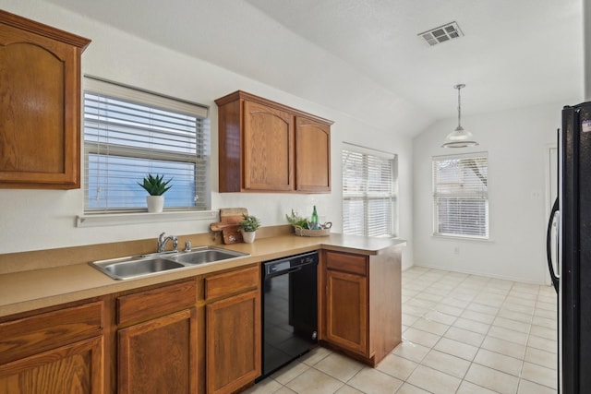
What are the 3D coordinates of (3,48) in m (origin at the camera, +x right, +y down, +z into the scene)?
(-1.35, -0.68, 1.41)

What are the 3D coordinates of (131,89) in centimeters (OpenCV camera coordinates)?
(-116, -77, 216)

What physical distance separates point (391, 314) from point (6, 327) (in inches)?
98.4

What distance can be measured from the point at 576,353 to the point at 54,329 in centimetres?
221

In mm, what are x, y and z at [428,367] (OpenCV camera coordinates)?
(1033, 1332, 2379)

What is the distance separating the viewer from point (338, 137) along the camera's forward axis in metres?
3.92

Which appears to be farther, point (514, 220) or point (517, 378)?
point (514, 220)

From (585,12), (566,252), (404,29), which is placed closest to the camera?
(566,252)

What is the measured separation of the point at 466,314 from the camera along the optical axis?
3436 millimetres

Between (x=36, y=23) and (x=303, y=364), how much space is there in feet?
8.90

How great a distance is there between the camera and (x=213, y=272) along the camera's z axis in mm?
1854

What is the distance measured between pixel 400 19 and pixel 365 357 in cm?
268

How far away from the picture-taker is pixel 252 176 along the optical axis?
252 centimetres

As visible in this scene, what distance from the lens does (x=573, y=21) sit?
2414 mm

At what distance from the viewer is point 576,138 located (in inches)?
51.1

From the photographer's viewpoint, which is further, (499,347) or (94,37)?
(499,347)

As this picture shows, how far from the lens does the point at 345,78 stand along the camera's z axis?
3.38 meters

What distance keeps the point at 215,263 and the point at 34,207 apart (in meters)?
1.06

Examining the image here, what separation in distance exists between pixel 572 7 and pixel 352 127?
2.36 m

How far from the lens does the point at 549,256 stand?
5.54 ft

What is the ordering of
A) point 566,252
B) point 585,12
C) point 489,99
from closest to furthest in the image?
point 566,252
point 585,12
point 489,99

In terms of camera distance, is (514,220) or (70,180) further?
(514,220)

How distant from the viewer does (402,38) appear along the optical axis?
267cm
